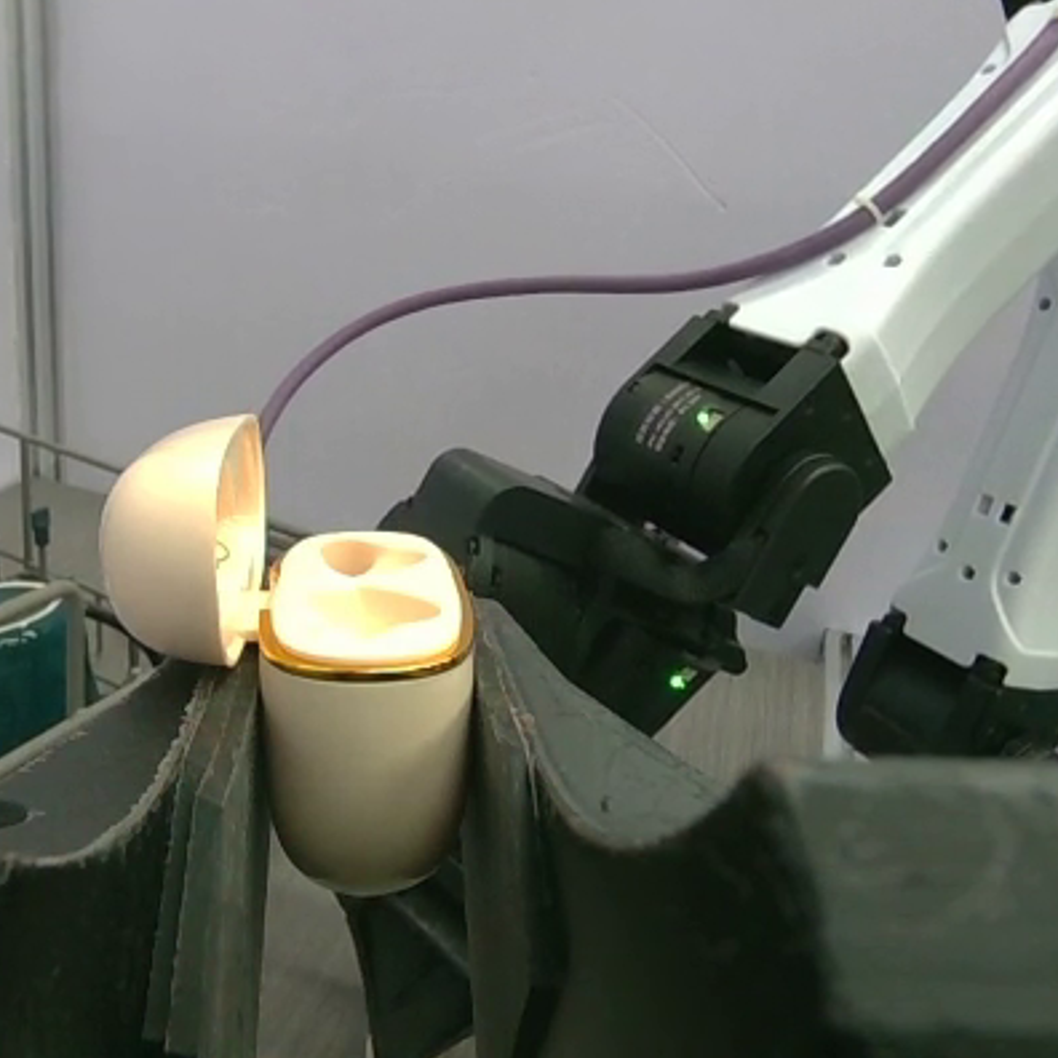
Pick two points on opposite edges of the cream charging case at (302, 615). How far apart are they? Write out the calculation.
Real span ≈ 5.1 cm
Edge pixels: (174, 434), (456, 830)
Apparent span = sqrt((456 - 174)^2 + (830 - 434)^2) = 486 px
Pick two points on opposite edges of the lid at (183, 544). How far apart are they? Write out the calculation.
Real span ≈ 2.3 cm
Edge pixels: (183, 431), (183, 658)
Apparent span = 658 - 431 = 227 px
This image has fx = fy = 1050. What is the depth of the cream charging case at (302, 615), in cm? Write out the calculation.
Depth = focal length * real span / apparent span = 1050 * 5.1 / 486 = 11.0 cm
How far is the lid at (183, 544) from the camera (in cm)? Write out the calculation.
Depth = focal length * real span / apparent span = 1050 * 2.3 / 227 = 10.6 cm
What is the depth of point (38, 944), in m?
0.049
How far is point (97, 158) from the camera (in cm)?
91.1
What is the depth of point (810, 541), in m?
0.314
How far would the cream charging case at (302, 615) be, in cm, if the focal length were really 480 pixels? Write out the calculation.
Depth = focal length * real span / apparent span = 480 * 5.1 / 486 = 5.0 cm
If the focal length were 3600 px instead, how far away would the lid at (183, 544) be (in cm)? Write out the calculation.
Depth = focal length * real span / apparent span = 3600 * 2.3 / 227 = 36.5 cm
